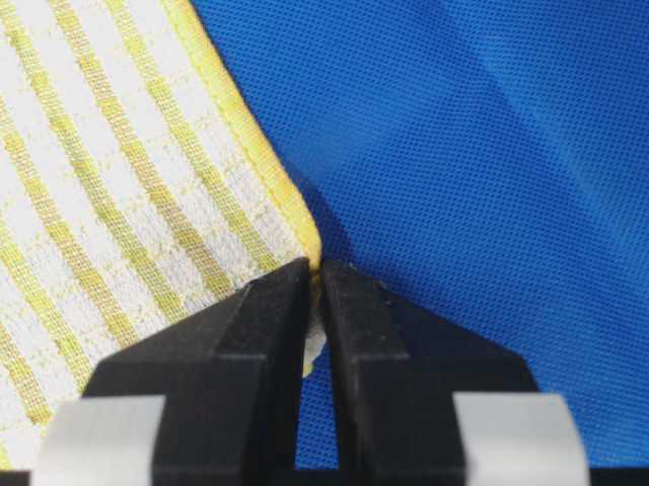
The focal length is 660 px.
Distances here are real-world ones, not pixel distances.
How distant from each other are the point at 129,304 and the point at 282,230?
43 millimetres

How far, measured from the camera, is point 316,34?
16.8cm

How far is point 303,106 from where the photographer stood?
0.543ft

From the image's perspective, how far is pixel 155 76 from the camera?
0.17m

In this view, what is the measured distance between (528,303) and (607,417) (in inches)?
1.30

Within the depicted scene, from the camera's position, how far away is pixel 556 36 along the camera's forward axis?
0.554 feet

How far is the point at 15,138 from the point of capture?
0.547ft

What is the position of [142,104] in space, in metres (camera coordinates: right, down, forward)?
(-0.046, -0.038, 0.171)

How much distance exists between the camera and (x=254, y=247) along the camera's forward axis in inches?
6.65

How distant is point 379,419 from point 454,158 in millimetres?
104

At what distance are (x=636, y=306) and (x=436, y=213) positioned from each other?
5.4 centimetres

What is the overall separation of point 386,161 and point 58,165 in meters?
0.08

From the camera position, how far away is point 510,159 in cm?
16.6

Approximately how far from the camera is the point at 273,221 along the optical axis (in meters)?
0.17

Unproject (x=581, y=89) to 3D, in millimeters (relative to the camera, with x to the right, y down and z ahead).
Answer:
(66, -42, 168)

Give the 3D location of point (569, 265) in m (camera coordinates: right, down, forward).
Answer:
(0.062, 0.003, 0.164)

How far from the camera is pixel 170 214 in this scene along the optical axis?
0.17 metres

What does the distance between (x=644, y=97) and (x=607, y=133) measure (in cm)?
1.3
